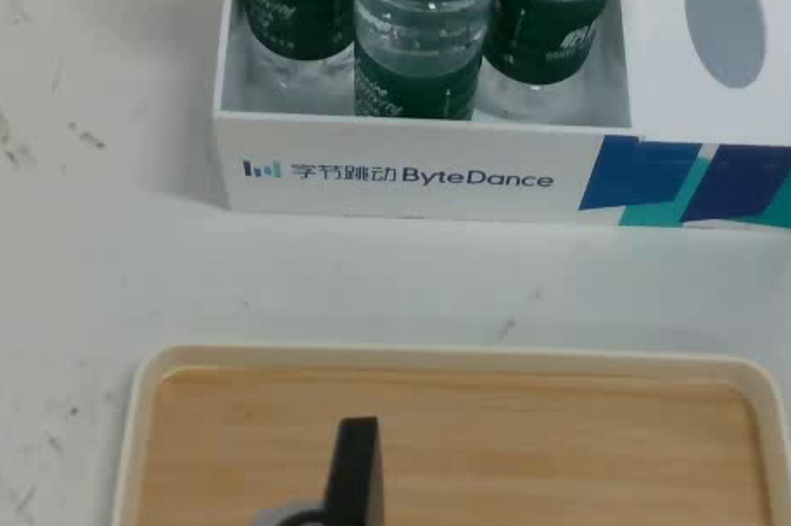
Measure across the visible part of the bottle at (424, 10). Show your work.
Real size ≈ 5.6 cm
Opposite edges: (356, 10), (489, 10)
Apparent size = 489 - 356 = 133 px
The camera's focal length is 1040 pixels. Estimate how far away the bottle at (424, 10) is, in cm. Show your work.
Depth = focal length · real size / apparent size = 1040 · 5.6 / 133 = 43.8 cm
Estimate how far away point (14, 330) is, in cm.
49.5
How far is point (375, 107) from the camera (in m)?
0.49
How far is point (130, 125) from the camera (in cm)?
55.0
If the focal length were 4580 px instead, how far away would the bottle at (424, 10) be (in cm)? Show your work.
Depth = focal length · real size / apparent size = 4580 · 5.6 / 133 = 192.8 cm
